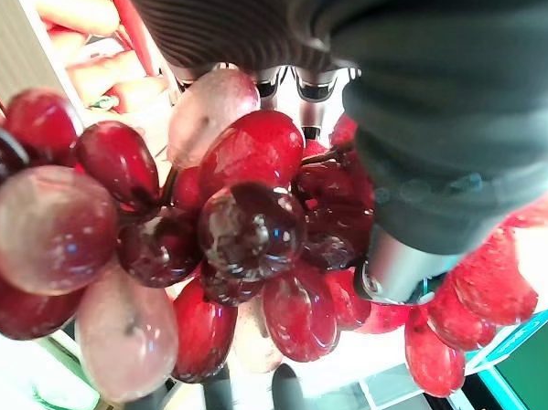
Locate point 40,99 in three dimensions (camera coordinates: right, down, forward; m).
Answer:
(-0.073, -0.033, 0.094)

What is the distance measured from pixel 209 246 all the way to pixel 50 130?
5.9cm

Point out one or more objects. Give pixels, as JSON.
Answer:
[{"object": "grapes", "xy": [252, 229]}]

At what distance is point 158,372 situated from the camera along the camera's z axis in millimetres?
88

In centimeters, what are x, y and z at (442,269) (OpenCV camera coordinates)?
(4.5, 1.8, 7.5)

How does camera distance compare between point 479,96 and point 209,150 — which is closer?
point 479,96

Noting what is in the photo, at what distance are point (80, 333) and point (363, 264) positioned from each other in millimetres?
88

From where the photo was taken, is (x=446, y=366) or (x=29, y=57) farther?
(x=29, y=57)

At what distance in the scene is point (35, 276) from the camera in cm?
7.0

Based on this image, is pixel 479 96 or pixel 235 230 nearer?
pixel 479 96

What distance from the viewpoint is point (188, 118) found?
10.0 cm

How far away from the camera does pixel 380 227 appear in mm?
76

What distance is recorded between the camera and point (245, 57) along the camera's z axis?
9.1 centimetres

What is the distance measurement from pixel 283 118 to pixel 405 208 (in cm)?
4.9

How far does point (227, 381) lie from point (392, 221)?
8.3 cm

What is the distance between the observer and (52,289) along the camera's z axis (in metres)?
0.073

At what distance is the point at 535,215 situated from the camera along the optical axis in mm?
91

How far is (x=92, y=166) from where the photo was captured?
0.268ft
